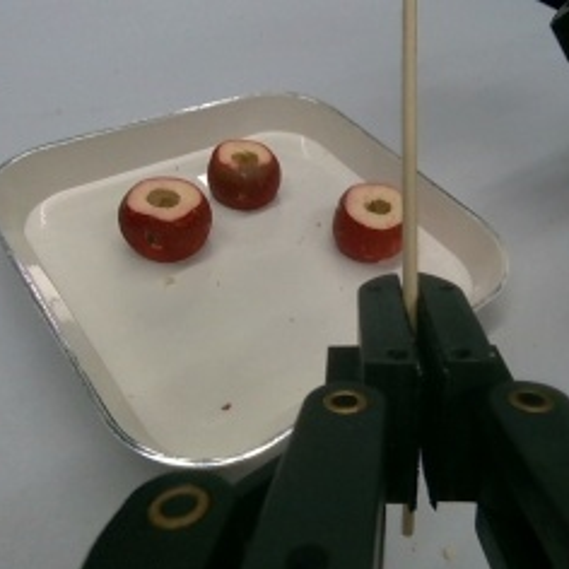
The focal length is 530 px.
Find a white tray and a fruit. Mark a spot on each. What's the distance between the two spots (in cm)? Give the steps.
White tray: pixel (194, 338), depth: about 17.0 cm
Fruit: pixel (162, 208), depth: about 17.9 cm
Difference across the image: about 4.6 cm
Depth difference = 17.9 - 17.0 = 0.9 cm
Total distance = sqrt(difference across the image^2 + depth difference^2) = sqrt(4.6^2 + 0.9^2) = 4.7 cm
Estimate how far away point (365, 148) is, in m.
0.238
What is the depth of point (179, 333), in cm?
17.0
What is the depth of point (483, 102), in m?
0.322
